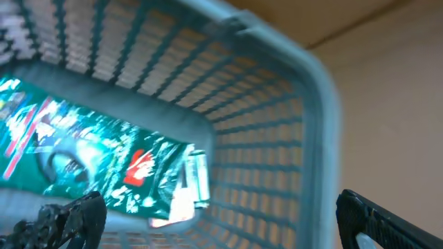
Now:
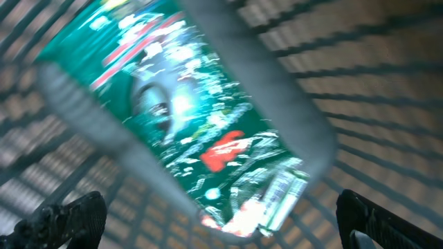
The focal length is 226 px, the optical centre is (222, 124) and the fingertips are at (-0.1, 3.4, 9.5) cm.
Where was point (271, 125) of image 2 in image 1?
[160, 134]
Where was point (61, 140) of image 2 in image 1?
out of view
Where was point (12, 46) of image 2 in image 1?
out of view
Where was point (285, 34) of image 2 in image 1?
[127, 75]
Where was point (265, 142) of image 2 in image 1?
[163, 147]
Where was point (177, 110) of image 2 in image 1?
[86, 160]
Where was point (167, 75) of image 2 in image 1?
[64, 139]
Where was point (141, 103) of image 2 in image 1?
[54, 169]
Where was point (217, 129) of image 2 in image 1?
[123, 157]
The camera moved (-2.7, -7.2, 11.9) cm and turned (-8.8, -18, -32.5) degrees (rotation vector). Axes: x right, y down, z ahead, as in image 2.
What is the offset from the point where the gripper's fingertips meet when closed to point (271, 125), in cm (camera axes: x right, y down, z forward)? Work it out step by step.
Same point in image 1: (160, 134)
Lens distortion: small
Corrected for the turn = (160, 134) rotated by (8.8, 18, 32.5) degrees = (242, 86)
Parallax in y = 86 − 125 = -39 px
Pixels from centre = 86 − 124 = -38 px
Depth = (focal length × move down − pixels from centre × move ahead) ÷ parallax = (226 × (-7.2) − (-38) × 11.9) ÷ (-39) = (-1627.2 − (-452.2)) ÷ (-39) = -1175 ÷ (-39) = 30.1 cm
Right of the camera = (x − centre x) × depth ÷ focal length = (271 − 222) × 30.1 ÷ 226 = 6.5 cm
Down from the camera = (y − centre y) × depth ÷ focal length = (125 − 124) × 30.1 ÷ 226 = 0.1 cm
Offset = (right, down, depth) − fingertips = (6.5, 0.1, 30.1) − (-0.1, 3.4, 9.5) = (6.6, -3.3, 20.6) cm
Would the fingertips close on that exact spot? no
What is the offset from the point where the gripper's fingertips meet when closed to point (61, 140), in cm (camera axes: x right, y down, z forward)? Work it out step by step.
Same point in image 1: out of view, so can't triangulate
Depth ≈ 22.5 cm
Right of the camera ≈ -16.4 cm
Down from the camera ≈ 1.6 cm
Offset = (right, down, depth) − fingertips = (-16.4, 1.6, 22.5) − (-0.1, 3.4, 9.5) = (-16.3, -1.8, 13.0) cm
Would the fingertips close on that exact spot? no
